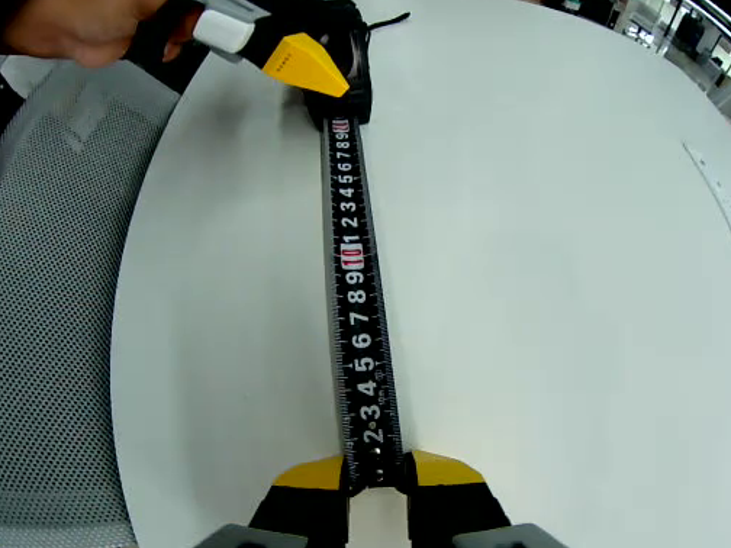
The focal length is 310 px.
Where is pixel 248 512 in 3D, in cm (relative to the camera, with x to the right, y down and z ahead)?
(-6.0, 11.4, 10.8)

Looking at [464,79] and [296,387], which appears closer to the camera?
[296,387]

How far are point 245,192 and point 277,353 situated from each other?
10.7cm

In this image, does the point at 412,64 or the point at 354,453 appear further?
the point at 412,64

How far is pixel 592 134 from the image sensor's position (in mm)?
187

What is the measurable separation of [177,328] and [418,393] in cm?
13.6

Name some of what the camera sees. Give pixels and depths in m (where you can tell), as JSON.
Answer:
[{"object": "grey mesh chair", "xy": [36, 316]}, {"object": "case", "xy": [343, 52], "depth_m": 0.151}, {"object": "blade", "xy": [360, 302], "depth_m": 0.133}]

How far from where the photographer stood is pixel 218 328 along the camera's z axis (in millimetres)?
148

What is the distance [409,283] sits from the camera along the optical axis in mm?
147

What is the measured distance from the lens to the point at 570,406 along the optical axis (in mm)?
114

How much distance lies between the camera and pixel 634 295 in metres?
0.132

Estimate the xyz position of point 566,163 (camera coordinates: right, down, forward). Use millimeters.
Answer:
(139, -83, 173)

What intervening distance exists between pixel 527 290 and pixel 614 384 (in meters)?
0.074

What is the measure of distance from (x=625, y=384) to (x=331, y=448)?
0.159m

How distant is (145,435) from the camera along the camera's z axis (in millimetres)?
127

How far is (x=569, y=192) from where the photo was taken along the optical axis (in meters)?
0.163

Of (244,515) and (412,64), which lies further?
(412,64)

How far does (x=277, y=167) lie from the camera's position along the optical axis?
0.188 meters
